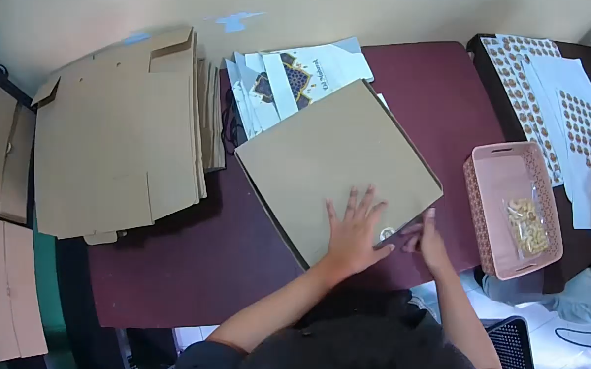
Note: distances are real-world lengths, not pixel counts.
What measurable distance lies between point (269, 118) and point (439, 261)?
1.576 ft

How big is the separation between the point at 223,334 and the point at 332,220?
0.275m

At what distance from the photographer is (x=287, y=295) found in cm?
43.7

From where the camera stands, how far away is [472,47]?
0.781 metres

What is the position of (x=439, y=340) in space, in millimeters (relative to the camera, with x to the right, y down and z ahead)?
(154, 184, 284)

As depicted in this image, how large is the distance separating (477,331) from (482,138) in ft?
1.711

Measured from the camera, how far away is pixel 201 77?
687mm

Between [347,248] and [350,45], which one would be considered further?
[350,45]

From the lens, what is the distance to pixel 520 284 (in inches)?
31.31

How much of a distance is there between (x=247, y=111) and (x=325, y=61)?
23.8 cm

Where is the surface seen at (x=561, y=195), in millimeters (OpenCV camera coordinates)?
(715, 50, 585)

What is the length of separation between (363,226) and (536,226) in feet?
1.556

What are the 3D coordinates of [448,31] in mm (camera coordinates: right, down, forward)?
(448, -465, 743)

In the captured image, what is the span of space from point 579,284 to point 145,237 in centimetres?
115.9

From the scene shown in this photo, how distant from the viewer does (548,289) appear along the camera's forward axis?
0.589m

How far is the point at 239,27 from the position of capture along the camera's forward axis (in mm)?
619

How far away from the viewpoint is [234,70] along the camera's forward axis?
73.0cm

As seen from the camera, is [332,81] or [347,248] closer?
[347,248]

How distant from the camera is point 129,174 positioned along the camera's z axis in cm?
51.1

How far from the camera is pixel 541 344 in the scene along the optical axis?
4.028 feet
